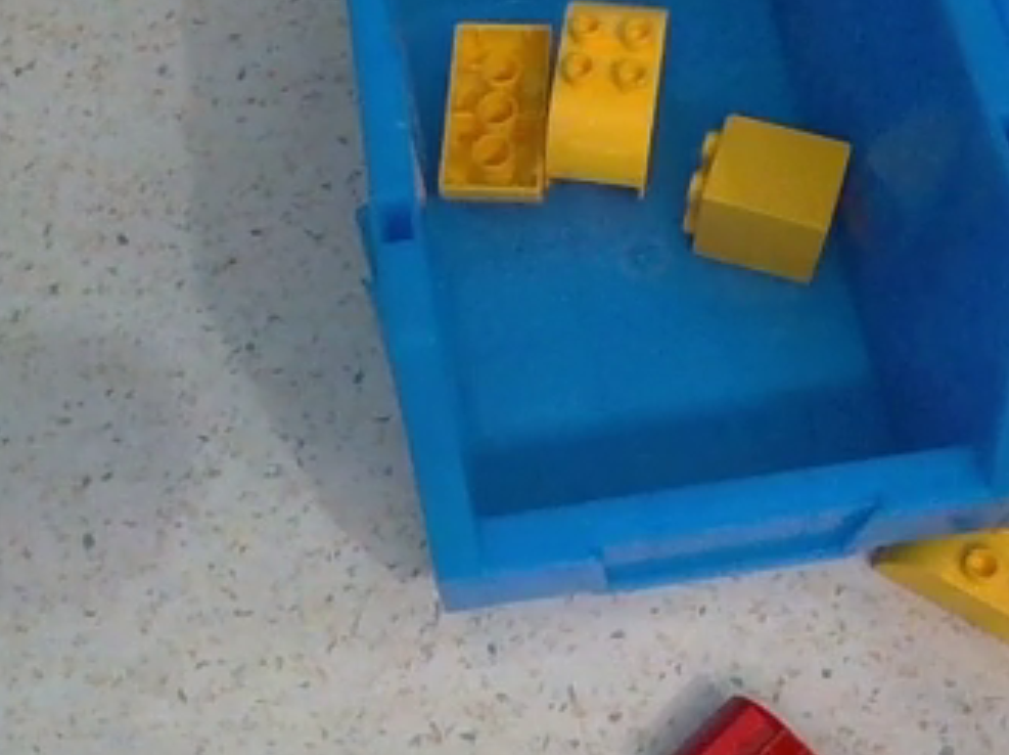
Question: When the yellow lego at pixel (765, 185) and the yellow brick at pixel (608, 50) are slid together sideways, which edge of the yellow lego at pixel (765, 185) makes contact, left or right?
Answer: Left.

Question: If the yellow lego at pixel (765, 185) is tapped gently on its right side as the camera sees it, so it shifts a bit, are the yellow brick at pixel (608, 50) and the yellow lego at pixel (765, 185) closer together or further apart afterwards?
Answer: Closer together.

